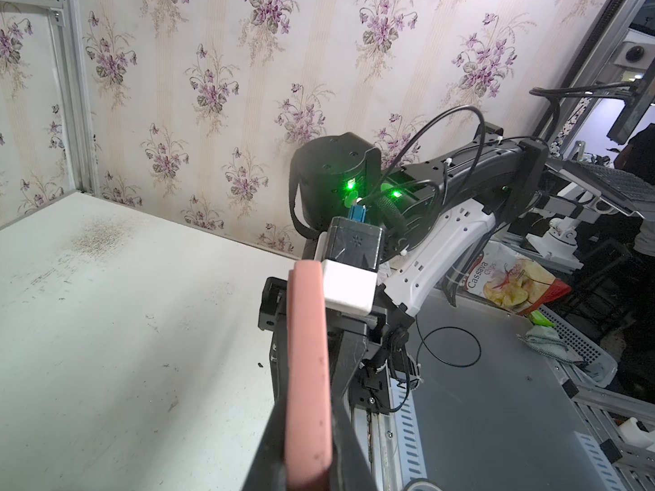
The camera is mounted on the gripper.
<question>ok so the surface at column 280, row 125 and the surface at column 74, row 331, which one is further away from the camera in this shot</question>
<answer>I think the surface at column 280, row 125.</answer>
<question>Estimate how far from the lens the surface at column 538, row 52 is. [centimetres]</question>
<answer>Roughly 61.9 cm from the viewpoint.</answer>
<question>Does the surface at column 457, row 181 sit beyond the 20 cm mark from the camera? (Y/N)</question>
<answer>Y</answer>
<question>the depth at the surface at column 524, row 381, in centimetres?</question>
<answer>Roughly 68.3 cm from the viewpoint.</answer>
<question>Is the surface at column 598, row 77 more in the foreground than the surface at column 334, row 441? (Y/N)</question>
<answer>N</answer>
<question>Work out how far the surface at column 524, row 381 is from the surface at column 74, row 331. [centimetres]</question>
<answer>Estimated: 86.4 cm.</answer>
<question>Could you work out the distance between the surface at column 280, row 125 and the surface at column 598, row 77, in centimetres?</question>
<answer>roughly 64.3 cm</answer>
